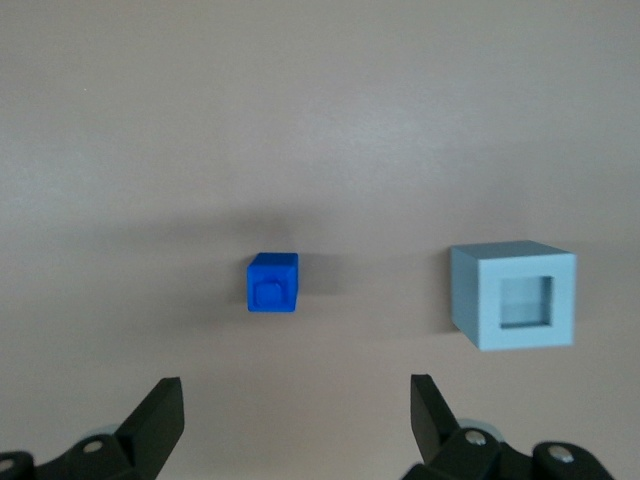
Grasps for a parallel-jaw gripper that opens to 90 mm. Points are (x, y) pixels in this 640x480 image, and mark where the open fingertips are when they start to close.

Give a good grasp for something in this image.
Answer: [[241, 283], [305, 283]]

